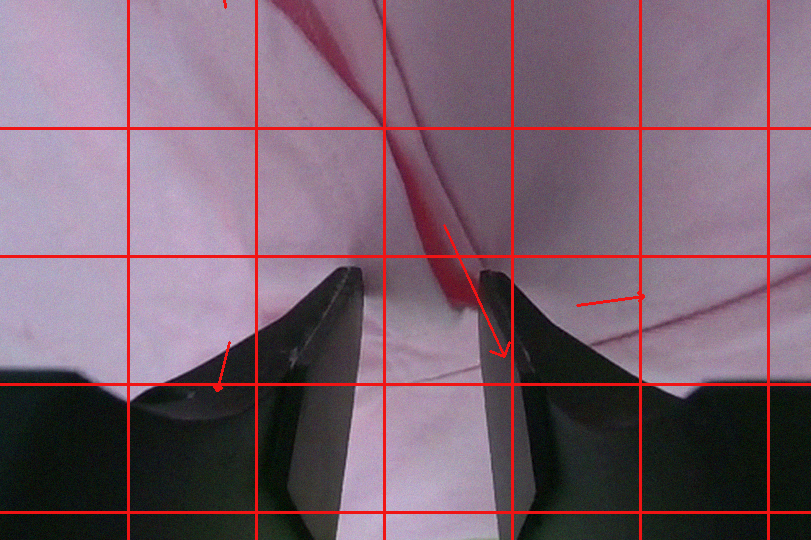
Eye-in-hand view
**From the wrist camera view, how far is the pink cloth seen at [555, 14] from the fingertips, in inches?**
2.6

